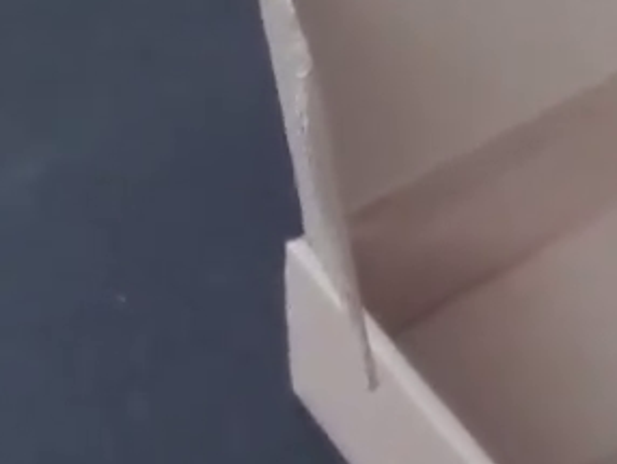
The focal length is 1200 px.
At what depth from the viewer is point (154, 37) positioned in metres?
0.532

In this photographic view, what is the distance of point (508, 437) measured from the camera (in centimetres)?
41.0

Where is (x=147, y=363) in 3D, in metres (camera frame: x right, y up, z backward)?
(-0.058, -0.048, -0.429)

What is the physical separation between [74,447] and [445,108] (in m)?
0.174

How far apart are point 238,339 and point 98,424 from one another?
0.060 metres

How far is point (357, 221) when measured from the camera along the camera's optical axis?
1.213 ft

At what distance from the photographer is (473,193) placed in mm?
399

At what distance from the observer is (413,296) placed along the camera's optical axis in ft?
1.395

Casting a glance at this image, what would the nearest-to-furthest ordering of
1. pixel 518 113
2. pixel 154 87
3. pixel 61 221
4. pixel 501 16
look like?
pixel 501 16 → pixel 518 113 → pixel 61 221 → pixel 154 87

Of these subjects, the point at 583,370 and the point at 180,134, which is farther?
the point at 180,134

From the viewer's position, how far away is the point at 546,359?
42.9cm

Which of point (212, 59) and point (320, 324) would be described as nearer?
point (320, 324)

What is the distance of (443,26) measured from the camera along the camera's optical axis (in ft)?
1.129

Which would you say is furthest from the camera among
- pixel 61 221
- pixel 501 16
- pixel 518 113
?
pixel 61 221

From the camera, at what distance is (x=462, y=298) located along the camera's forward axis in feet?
1.459

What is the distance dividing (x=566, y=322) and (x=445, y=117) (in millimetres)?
115

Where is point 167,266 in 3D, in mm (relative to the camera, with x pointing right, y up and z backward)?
(-54, -13, -455)

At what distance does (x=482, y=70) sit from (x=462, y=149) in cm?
2.8

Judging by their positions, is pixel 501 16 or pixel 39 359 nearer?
pixel 501 16

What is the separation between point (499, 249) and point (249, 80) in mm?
142

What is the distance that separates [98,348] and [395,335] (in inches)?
4.30

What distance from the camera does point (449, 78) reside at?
35.6cm

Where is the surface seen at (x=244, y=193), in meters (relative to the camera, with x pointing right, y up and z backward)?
(-0.025, 0.016, -0.477)
